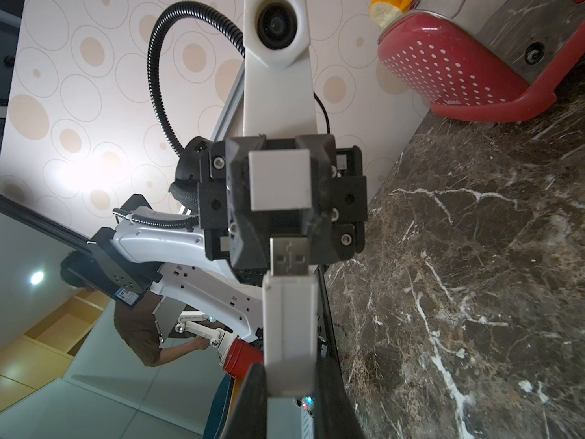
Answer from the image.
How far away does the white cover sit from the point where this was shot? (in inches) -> Approximately 3.1 in.
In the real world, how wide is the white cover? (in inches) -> Approximately 0.7 in.
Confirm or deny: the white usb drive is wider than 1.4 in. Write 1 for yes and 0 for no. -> 0
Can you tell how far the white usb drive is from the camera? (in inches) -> Approximately 3.4 in.
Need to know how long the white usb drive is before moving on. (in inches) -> Approximately 2.0 in.
